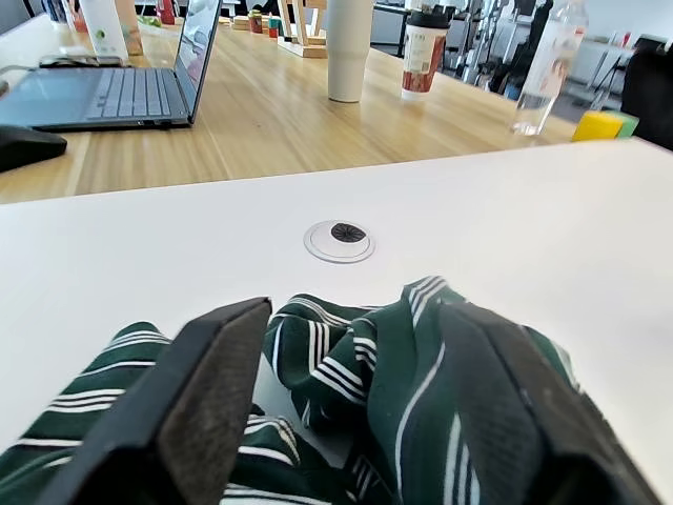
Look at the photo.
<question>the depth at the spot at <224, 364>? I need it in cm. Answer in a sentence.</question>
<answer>The camera sees the spot at <224, 364> at a depth of 7.1 centimeters.</answer>
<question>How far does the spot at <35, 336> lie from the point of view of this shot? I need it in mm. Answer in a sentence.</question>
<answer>Seen from the camera, the spot at <35, 336> lies at a depth of 177 millimeters.</answer>
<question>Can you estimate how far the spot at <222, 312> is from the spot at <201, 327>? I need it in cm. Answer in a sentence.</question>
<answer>The distance from the spot at <201, 327> to the spot at <222, 312> is 1.0 centimeters.</answer>
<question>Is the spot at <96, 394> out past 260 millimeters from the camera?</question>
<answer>no</answer>
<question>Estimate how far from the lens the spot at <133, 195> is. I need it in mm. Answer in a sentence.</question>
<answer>From the viewpoint of this photo, the spot at <133, 195> is 283 millimeters away.</answer>
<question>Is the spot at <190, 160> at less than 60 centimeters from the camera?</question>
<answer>yes</answer>
